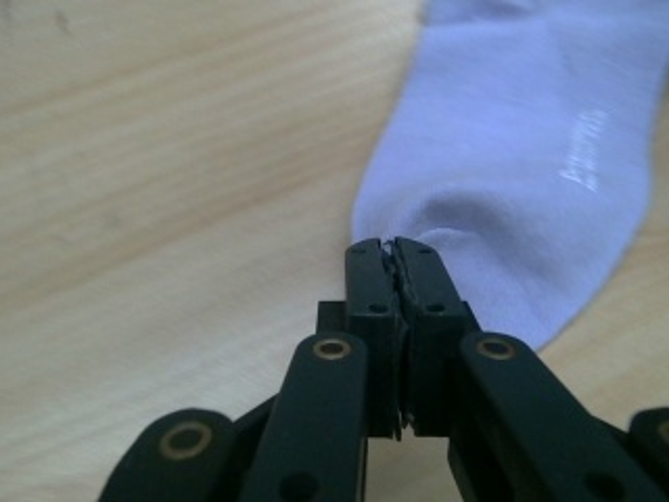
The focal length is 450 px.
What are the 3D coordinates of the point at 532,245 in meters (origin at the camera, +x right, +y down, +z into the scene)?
(0.049, -0.001, 0.112)

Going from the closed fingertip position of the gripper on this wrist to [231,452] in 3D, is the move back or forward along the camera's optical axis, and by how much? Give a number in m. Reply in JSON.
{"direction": "back", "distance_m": 0.056}

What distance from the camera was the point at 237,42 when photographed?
0.575 ft

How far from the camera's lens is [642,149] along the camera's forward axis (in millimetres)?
152

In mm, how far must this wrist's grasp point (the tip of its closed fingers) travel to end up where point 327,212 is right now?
40

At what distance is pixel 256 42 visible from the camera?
0.175 m

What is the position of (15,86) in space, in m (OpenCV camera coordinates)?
(-0.117, -0.060, 0.165)

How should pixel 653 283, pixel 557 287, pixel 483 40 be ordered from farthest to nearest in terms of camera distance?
pixel 483 40 → pixel 653 283 → pixel 557 287

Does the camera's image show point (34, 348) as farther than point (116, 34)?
No

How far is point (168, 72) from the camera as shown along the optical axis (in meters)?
0.169

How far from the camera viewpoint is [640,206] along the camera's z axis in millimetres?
141

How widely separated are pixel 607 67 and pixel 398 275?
129 millimetres

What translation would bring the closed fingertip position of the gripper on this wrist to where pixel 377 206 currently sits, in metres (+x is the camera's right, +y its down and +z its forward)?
(0.001, -0.019, 0.019)

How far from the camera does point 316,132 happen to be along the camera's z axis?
157 millimetres

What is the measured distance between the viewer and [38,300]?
13.2cm

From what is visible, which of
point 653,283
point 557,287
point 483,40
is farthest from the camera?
point 483,40

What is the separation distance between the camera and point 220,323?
0.129 metres

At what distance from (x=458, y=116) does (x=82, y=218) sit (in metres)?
0.127

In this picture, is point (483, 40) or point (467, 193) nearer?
point (467, 193)

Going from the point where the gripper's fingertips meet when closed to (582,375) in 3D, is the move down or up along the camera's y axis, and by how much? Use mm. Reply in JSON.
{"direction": "down", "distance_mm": 28}

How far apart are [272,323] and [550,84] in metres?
0.125

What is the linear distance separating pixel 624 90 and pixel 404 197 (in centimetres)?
9.9

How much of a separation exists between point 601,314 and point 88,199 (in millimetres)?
161

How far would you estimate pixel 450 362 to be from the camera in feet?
0.247

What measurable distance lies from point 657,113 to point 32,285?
217 millimetres

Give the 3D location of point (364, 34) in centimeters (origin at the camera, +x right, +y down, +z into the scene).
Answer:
(1.2, -8.5, 17.7)

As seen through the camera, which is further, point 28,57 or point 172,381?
point 28,57
